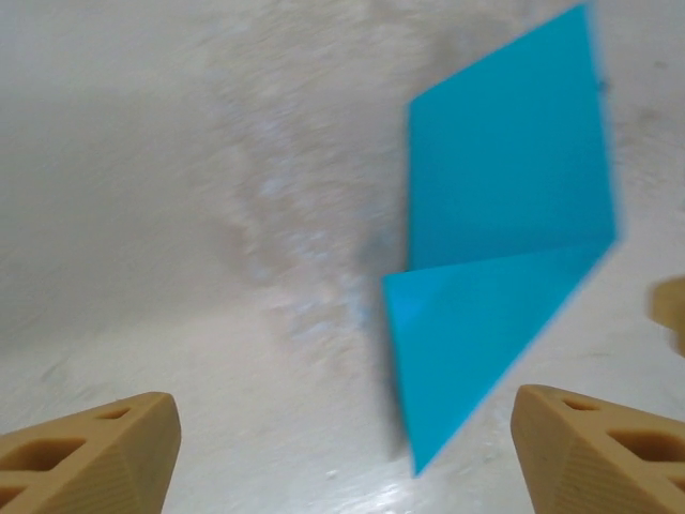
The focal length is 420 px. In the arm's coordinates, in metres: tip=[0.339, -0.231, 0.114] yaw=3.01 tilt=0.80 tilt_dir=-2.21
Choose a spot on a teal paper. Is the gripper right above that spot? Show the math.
Teal paper: pixel (512, 222)
Where the gripper would land: (242, 378)
Gap right in the image ~ 0.092 m
Gap up in the image ~ 0.064 m
Image right, in the arm's axes = (cos(yaw), sin(yaw)) = (cos(3.01), sin(3.01)) = (-0.991, 0.131)
Image up, in the arm's axes = (-sin(yaw), cos(yaw)) = (-0.131, -0.991)
Move = gap right * image right + gap up * image up = 0.092 * (-0.991, 0.131) + 0.064 * (-0.131, -0.991) = (-0.100, -0.051) m
Goal = tip + move = (0.339, -0.231) + (-0.100, -0.051) = (0.239, -0.282) m
Length of the move = sqrt((-0.100)**2 + (-0.051)**2) = 0.112 m
Lined up (within 0.02 m)? 0.112 >= 0.02, so no
